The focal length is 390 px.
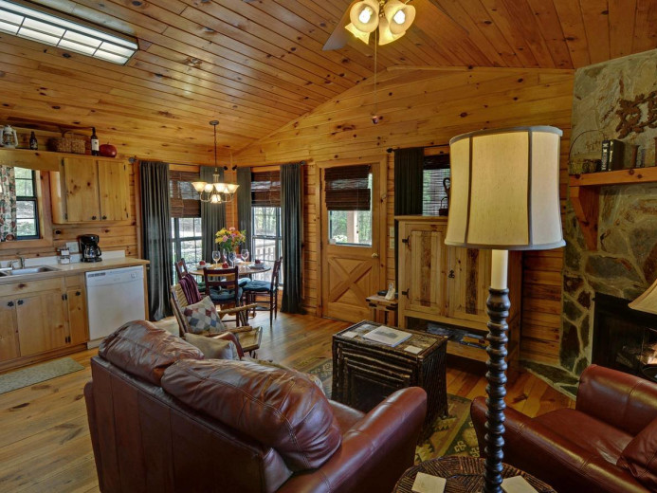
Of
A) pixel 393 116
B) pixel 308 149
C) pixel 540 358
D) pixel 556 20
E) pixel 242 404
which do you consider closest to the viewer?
pixel 242 404

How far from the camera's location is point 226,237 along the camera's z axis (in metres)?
5.19

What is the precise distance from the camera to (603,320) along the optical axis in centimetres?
328

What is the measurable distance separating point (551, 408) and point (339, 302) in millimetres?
2912

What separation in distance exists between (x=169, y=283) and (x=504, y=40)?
4.94 metres

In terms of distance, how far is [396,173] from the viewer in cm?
460

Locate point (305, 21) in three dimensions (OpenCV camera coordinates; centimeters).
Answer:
(-20, -196, 337)

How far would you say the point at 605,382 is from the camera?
6.71ft

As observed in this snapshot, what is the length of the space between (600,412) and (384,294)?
2634mm

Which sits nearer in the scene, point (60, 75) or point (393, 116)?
point (60, 75)

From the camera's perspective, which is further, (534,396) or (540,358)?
(540,358)

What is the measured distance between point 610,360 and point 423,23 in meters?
3.18

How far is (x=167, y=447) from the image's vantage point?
1507 millimetres

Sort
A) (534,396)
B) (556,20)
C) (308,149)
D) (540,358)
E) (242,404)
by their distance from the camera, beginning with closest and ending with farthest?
(242,404), (556,20), (534,396), (540,358), (308,149)

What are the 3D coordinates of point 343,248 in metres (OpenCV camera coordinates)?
(0.21, 0.03, 5.31)

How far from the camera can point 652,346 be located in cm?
289

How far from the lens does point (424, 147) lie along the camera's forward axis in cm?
440

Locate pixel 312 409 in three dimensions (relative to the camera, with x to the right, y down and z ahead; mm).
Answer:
(-54, 545, 1301)

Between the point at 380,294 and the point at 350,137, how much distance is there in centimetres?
207

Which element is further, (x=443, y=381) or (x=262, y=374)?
(x=443, y=381)

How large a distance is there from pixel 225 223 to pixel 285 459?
5.51 metres

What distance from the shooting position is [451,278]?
12.1 feet

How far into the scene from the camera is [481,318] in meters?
3.56
